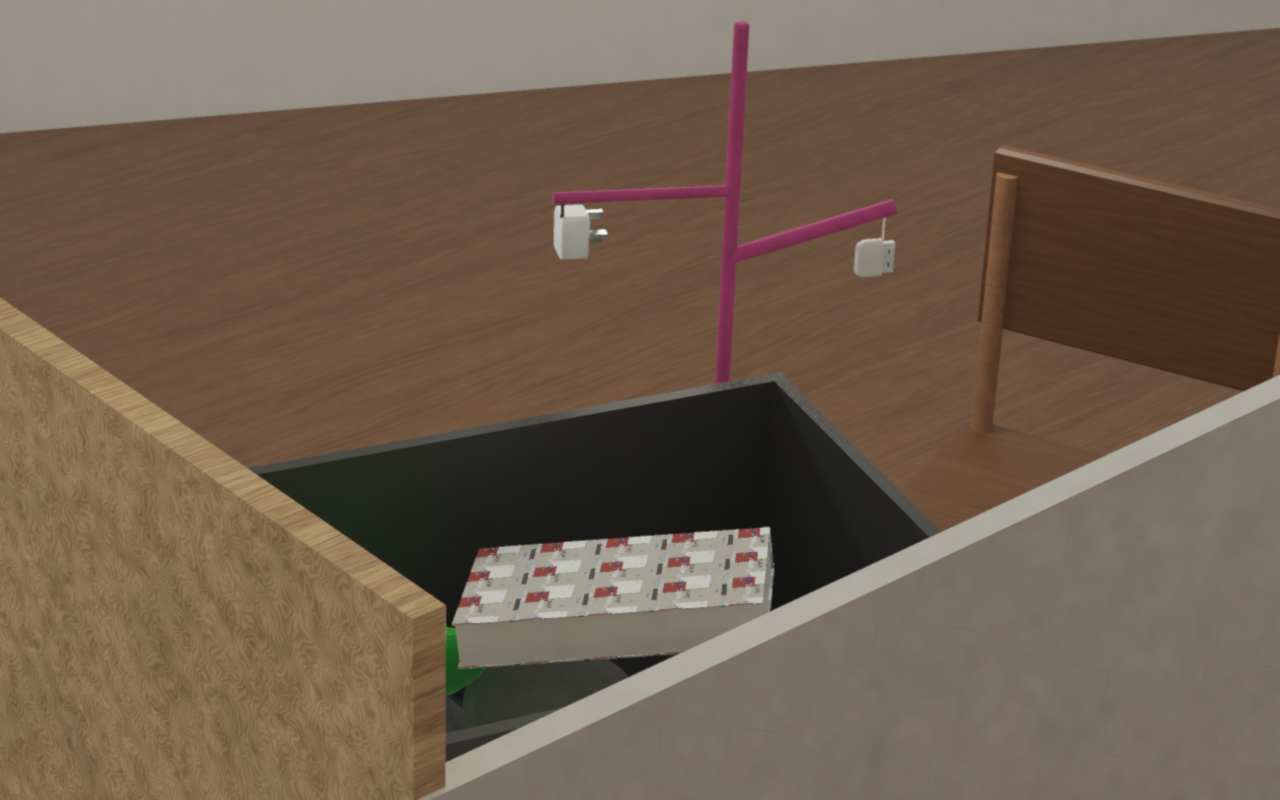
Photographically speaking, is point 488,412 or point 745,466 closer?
point 745,466

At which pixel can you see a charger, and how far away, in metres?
(575,231), 2.371 metres

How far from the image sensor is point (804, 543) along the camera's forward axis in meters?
2.358

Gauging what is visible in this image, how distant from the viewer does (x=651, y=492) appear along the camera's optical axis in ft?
7.744

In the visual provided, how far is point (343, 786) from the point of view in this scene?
1465 millimetres

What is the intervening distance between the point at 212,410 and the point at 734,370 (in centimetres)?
87.8

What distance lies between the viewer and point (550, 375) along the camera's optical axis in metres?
4.761

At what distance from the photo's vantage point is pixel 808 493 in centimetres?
233.5

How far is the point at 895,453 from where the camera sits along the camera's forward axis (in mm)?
4566

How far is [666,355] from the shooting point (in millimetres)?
4839

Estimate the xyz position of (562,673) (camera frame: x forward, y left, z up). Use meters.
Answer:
(2.245, 0.061, -0.217)

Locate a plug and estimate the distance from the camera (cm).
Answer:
(874, 257), 245.6 cm

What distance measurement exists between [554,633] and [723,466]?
0.356 m

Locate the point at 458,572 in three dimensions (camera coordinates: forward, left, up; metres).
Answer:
(2.317, 0.148, -0.141)

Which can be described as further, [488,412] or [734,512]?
[488,412]

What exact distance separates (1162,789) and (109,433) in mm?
781

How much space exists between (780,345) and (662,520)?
2.525 m

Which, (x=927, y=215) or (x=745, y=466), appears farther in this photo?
(x=927, y=215)

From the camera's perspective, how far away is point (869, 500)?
2.231m
